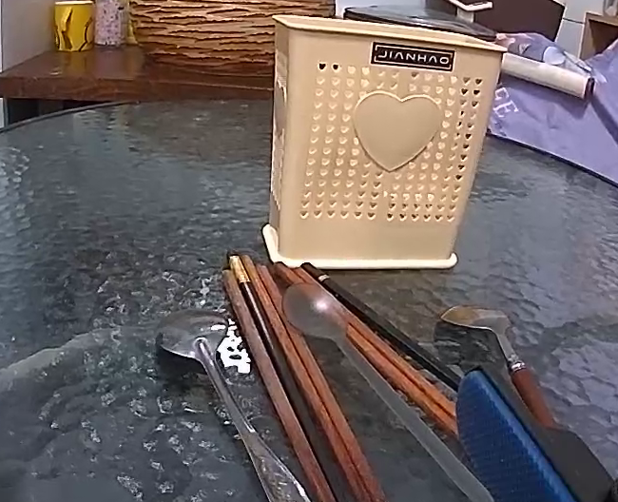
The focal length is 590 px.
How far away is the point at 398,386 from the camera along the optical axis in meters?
0.281

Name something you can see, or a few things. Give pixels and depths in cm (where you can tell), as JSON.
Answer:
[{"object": "cream perforated utensil holder", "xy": [381, 156], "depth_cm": 35.3}, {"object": "wooden-handled spoon", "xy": [530, 393]}, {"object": "metal spoon", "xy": [239, 420], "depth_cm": 24.8}, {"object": "basin", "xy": [225, 24], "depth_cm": 86.5}, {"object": "clear plastic spoon", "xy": [378, 382]}, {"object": "round glass table", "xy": [54, 232]}]

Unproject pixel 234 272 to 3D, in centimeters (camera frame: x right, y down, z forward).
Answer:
(-4.6, 1.3, 35.7)

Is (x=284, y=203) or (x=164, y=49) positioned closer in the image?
(x=284, y=203)

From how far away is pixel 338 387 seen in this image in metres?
0.278

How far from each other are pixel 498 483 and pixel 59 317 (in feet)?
0.872

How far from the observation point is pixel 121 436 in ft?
0.761

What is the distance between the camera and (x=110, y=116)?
661mm

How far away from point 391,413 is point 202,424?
0.288 ft

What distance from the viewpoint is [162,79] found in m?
0.874

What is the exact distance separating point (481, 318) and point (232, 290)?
0.151m

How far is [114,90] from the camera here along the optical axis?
34.15 inches

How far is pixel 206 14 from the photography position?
2.811 ft

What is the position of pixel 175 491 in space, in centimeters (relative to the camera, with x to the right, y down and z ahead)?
(-5.0, 9.5, 21.2)

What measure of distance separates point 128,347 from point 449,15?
95.2 centimetres

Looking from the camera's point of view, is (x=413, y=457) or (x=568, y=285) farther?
(x=568, y=285)

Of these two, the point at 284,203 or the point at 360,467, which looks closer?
the point at 360,467

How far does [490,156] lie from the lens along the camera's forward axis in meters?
0.687
